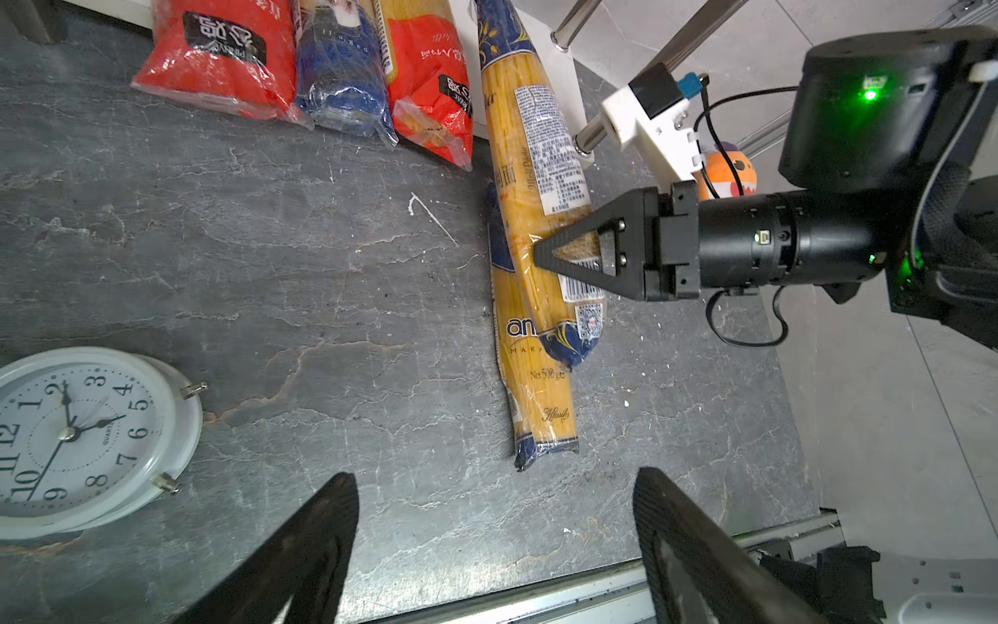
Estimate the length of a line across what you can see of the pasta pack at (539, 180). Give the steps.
Actual size ≈ 6.3 cm
Edges: (498, 189), (582, 172)
Size in pixels = √((582 − 498)² + (189 − 172)²) = 86 px
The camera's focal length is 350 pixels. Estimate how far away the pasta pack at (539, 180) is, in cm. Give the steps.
Distance = focal length × actual size / size in pixels = 350 × 6.3 / 86 = 25.6 cm
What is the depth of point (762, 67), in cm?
67.5
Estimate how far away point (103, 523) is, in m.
0.19
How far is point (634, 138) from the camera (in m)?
0.25
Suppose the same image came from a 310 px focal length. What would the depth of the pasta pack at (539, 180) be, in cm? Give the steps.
Distance = focal length × actual size / size in pixels = 310 × 6.3 / 86 = 22.7 cm
